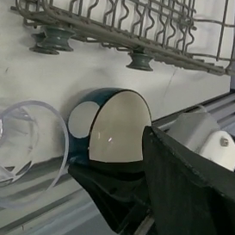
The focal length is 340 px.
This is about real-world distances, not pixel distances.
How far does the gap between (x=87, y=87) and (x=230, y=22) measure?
16.24 inches

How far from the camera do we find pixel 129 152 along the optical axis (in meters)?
0.42

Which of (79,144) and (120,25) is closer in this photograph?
(79,144)

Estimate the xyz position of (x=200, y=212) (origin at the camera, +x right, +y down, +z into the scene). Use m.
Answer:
(0.019, 0.022, 0.084)

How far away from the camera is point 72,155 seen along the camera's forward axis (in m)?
0.36

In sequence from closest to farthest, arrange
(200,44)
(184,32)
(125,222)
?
(125,222) → (184,32) → (200,44)

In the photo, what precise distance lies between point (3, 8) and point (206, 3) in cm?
40.7

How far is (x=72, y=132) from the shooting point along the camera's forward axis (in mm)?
357

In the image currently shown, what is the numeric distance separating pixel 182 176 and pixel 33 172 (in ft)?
0.99

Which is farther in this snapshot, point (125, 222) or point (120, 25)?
point (120, 25)

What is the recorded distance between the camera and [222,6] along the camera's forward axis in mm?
651

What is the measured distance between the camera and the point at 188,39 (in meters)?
0.57

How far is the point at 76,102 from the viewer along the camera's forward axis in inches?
16.03

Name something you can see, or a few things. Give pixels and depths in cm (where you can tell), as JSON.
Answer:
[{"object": "clear glass cup", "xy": [6, 144]}, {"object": "bowl", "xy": [114, 132], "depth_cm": 42.5}]

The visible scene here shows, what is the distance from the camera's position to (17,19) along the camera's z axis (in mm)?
321

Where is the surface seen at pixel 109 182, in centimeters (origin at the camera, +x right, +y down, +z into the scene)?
(-0.8, 5.8, 30.8)

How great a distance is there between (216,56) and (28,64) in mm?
400

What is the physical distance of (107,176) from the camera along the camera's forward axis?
1.044ft
